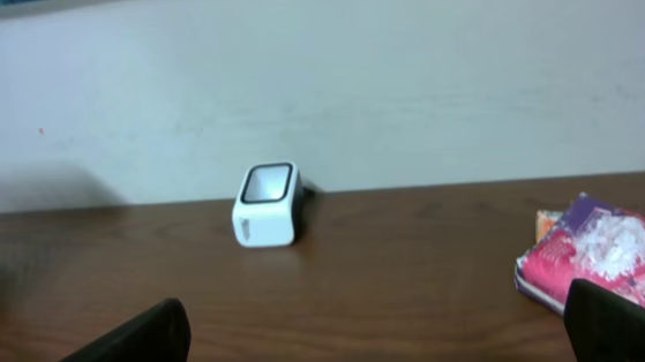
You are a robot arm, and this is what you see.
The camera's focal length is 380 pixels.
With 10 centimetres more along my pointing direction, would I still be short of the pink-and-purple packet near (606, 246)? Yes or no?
Yes.
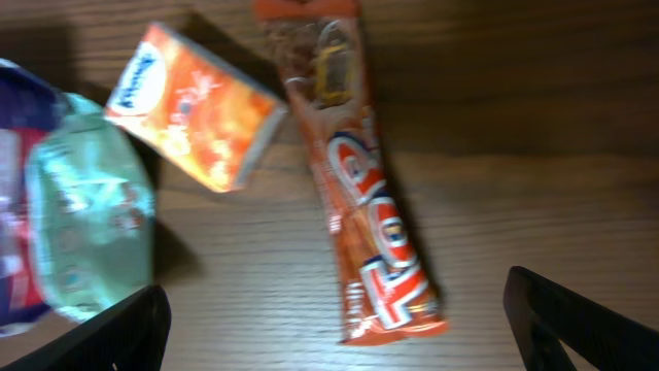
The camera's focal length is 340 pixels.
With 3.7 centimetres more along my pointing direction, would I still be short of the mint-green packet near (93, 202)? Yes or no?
Yes.
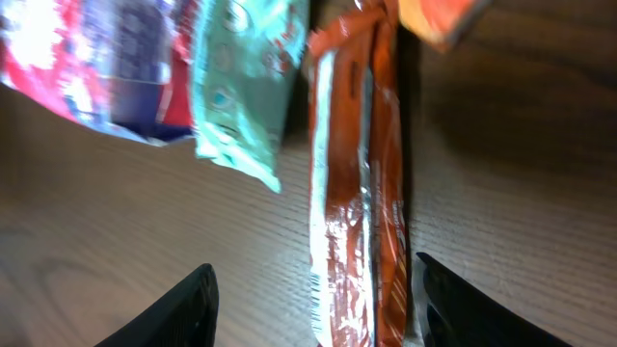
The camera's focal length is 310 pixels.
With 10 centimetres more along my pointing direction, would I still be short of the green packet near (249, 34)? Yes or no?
No.
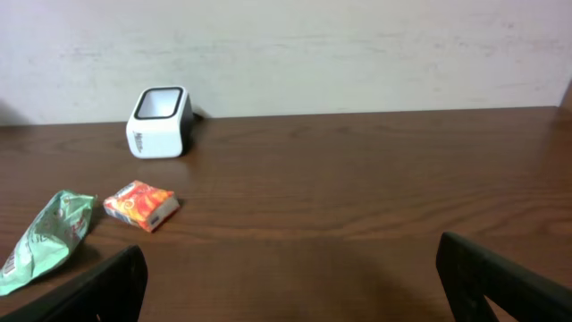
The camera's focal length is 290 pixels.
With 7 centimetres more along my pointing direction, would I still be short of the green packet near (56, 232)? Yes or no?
Yes.
